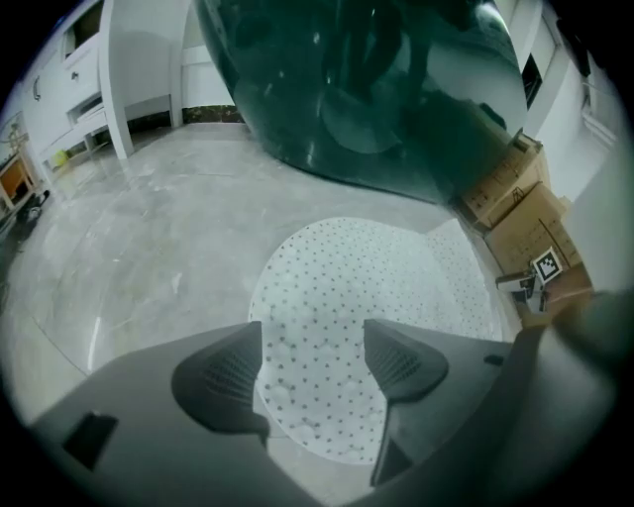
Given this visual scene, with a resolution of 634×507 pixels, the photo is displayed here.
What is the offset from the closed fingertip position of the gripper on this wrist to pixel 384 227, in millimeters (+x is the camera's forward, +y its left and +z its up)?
(199, -142, 105)

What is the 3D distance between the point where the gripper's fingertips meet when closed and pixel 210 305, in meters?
0.143

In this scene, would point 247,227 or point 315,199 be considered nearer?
point 247,227

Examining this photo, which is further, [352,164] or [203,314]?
[352,164]

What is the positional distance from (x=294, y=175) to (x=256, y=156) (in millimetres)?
143

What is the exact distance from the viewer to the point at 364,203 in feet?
1.199

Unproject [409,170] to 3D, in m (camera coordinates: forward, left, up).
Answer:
(0.363, -0.269, 0.231)

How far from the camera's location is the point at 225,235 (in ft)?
0.702

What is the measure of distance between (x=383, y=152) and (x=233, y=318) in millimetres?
434

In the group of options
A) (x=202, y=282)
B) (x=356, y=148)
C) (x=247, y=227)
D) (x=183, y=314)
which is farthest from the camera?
(x=356, y=148)

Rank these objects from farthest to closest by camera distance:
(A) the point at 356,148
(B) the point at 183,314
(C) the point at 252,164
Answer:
(C) the point at 252,164 > (A) the point at 356,148 > (B) the point at 183,314

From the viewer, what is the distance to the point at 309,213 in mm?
290

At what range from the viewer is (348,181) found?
0.394 m

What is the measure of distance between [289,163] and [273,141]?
3.36 inches

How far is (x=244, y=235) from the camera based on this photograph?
223mm

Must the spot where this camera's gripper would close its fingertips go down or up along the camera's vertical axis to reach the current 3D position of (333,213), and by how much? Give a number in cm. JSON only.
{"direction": "up", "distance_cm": 13.2}

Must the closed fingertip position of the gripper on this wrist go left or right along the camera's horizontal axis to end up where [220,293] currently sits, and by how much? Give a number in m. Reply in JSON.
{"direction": "left", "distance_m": 0.127}

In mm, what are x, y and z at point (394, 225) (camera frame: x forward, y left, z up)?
(348, -196, 64)

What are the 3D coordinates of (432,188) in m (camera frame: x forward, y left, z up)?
(0.443, -0.420, 0.225)

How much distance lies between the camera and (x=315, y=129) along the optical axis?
9.89 inches

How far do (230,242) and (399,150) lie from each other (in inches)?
16.30

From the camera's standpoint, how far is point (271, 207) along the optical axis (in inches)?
10.76

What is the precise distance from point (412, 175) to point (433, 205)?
0.248 m

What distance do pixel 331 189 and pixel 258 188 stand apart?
0.577ft

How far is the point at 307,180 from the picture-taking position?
0.359 m

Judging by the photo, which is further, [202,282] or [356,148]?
[356,148]

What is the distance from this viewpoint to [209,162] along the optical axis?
1.040ft
